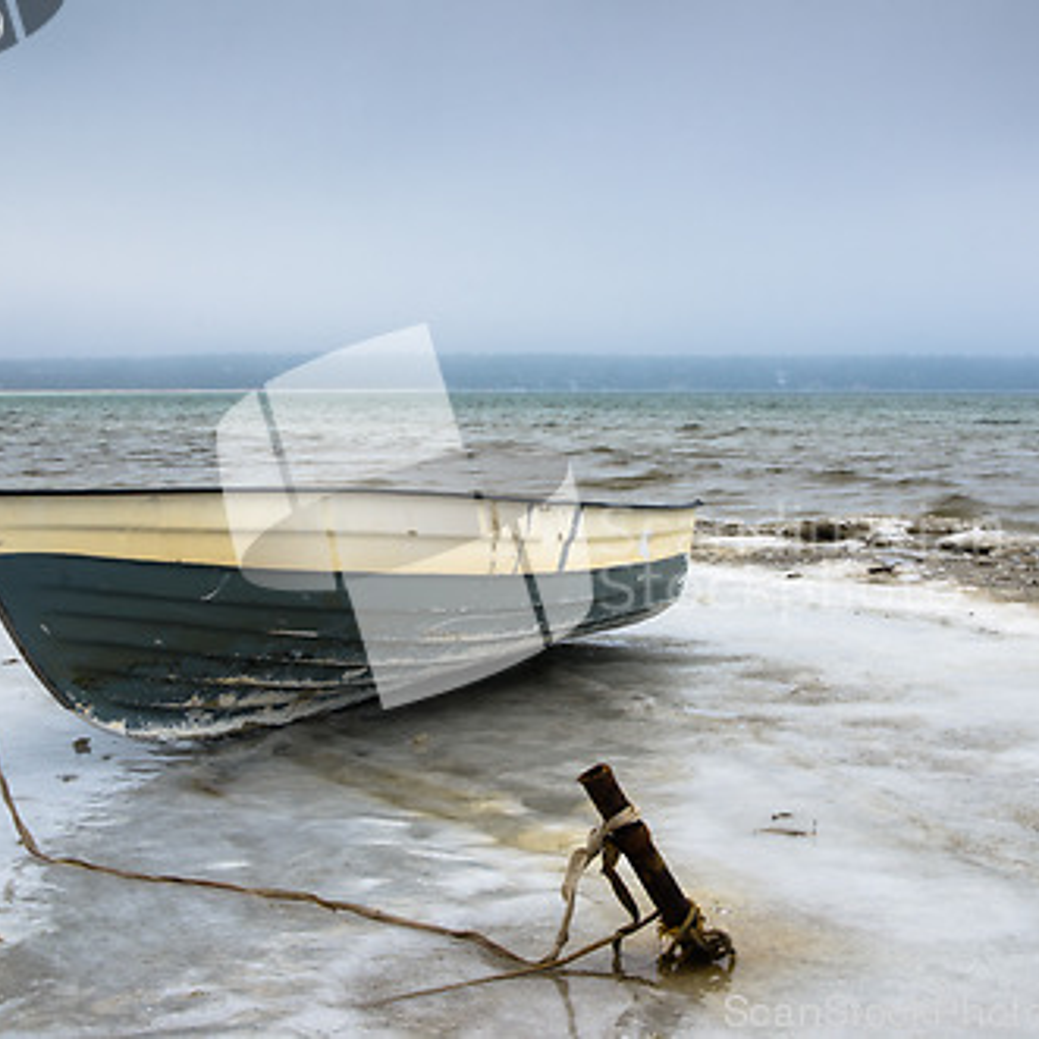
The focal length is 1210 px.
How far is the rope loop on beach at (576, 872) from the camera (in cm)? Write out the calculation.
Endpoints: (633, 805), (546, 959)
Actual size ≈ 43.8 cm
Size in pixels = √((633 - 546)² + (959 - 805)²) = 177 px
Depth = focal length × actual size / size in pixels = 1210 × 43.8 / 177 = 299.4 cm
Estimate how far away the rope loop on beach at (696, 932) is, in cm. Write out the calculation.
Endpoints: (660, 954), (736, 954)
Actual size ≈ 18.8 cm
Size in pixels = 736 - 660 = 76 px
Depth = focal length × actual size / size in pixels = 1210 × 18.8 / 76 = 299.3 cm
